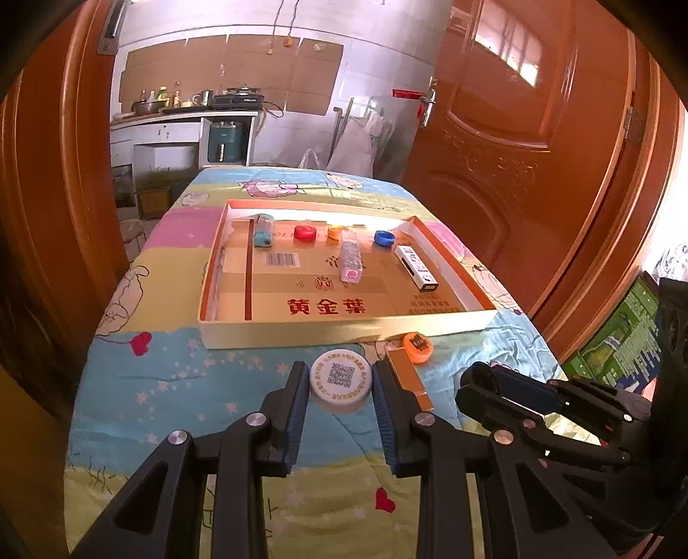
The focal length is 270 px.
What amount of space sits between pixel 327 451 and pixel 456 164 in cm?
93.6

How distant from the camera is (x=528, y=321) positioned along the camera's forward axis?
0.33m

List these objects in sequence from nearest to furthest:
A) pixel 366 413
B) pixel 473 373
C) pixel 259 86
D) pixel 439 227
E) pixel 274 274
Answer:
pixel 473 373 → pixel 366 413 → pixel 274 274 → pixel 439 227 → pixel 259 86

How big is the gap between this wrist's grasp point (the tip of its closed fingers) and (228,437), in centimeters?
7.2

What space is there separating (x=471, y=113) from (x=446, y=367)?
0.89 metres

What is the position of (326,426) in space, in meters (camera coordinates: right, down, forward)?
(-0.011, 0.088, 0.170)

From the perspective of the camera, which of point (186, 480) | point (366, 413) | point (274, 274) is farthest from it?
point (274, 274)

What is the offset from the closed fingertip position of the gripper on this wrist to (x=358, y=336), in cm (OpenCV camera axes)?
(1.5, -0.4, 9.5)

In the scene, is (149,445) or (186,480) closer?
(186,480)

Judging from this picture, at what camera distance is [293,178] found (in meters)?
0.55

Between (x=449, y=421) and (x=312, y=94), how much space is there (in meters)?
2.21

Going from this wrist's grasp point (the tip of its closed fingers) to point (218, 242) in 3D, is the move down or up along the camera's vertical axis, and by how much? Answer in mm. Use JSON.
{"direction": "up", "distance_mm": 99}

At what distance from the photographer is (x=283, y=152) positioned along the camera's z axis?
71.21 inches

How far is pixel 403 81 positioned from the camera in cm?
160.3

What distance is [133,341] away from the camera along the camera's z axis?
0.561 ft

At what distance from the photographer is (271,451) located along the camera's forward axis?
0.228 feet

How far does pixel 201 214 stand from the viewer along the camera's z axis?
34.4cm

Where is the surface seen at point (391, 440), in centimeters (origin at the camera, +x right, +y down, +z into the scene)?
(1.6, 4.5, 7.6)

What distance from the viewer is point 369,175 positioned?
1.43 m

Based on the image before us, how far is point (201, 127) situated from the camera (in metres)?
1.17

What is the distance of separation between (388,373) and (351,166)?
1.53 metres

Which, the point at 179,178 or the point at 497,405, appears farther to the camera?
the point at 179,178

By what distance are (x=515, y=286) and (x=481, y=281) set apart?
341mm

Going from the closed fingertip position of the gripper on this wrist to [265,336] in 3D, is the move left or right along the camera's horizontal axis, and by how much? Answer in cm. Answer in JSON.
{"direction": "left", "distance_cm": 5.8}

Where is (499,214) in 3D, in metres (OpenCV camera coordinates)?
(0.455, -0.247, 0.633)

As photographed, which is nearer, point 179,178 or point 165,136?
point 165,136

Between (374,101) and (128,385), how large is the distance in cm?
234.5
